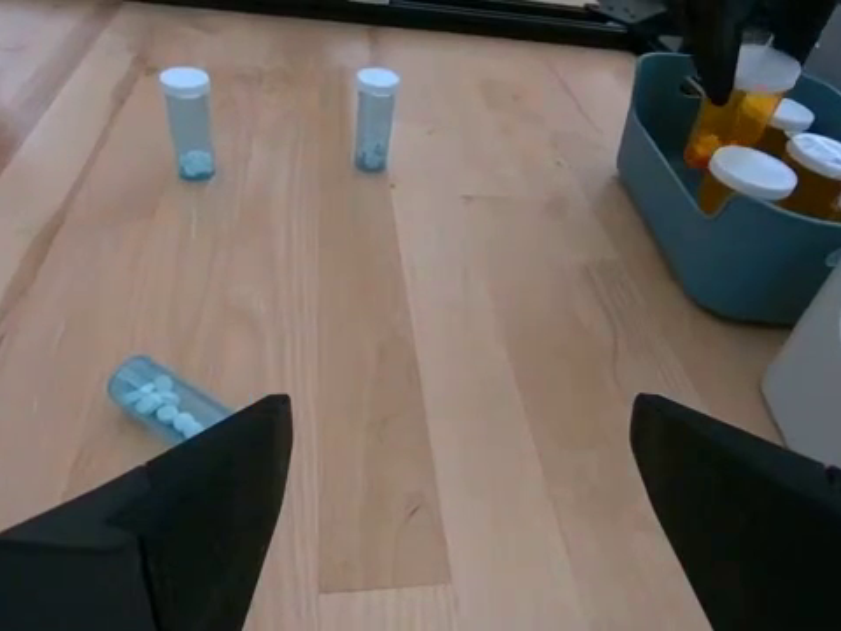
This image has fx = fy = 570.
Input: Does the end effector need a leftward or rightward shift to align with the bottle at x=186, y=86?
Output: left
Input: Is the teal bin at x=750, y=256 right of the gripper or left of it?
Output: right
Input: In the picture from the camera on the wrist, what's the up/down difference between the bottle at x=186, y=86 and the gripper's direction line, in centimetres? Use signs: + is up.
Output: 6.6
